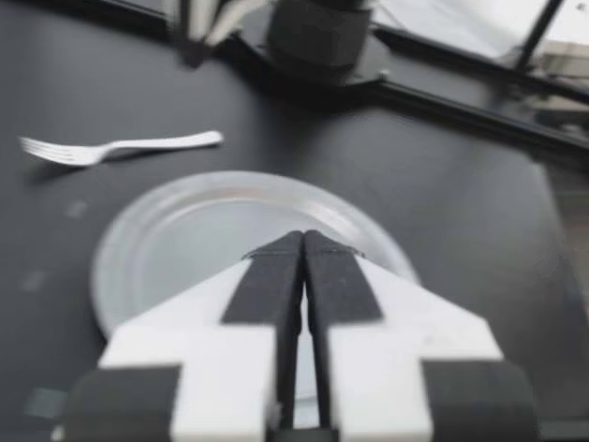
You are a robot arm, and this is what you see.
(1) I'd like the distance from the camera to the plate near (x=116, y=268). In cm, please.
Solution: About 44.2 centimeters.
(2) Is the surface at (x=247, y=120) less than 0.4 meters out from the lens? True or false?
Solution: false
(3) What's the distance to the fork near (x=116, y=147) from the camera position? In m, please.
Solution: The depth is 0.552 meters.
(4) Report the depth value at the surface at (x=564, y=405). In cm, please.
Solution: Estimated at 47.0 centimeters.
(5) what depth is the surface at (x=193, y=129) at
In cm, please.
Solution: It's about 60.6 centimeters away.
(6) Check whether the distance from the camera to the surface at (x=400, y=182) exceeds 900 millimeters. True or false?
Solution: false
